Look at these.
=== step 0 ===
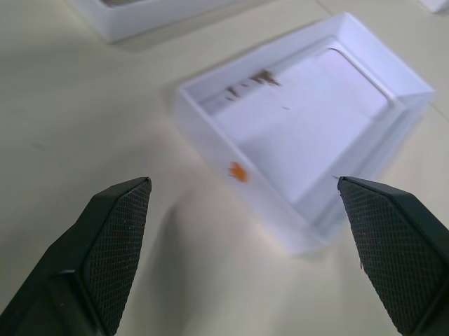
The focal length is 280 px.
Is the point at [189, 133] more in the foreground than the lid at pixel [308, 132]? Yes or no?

Yes

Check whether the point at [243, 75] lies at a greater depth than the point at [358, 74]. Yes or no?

No

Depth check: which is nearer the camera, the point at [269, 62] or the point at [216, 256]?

point at [216, 256]

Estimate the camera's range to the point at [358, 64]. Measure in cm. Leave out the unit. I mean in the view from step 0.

24.2

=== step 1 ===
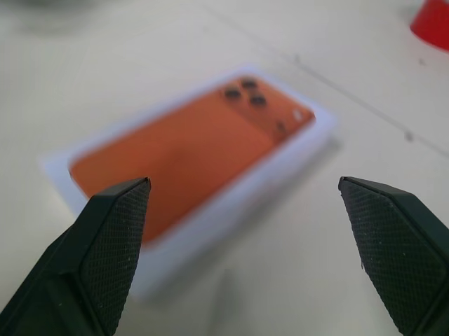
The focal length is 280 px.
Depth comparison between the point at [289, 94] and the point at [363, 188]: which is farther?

point at [289, 94]

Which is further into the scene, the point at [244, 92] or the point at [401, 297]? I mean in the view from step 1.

point at [244, 92]

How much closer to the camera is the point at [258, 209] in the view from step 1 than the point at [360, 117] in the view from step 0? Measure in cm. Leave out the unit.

4.2

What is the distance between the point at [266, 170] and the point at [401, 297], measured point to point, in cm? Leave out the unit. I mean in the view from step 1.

10.7

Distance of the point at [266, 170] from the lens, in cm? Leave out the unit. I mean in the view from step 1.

17.0

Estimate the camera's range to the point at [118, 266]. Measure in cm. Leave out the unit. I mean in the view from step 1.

7.2

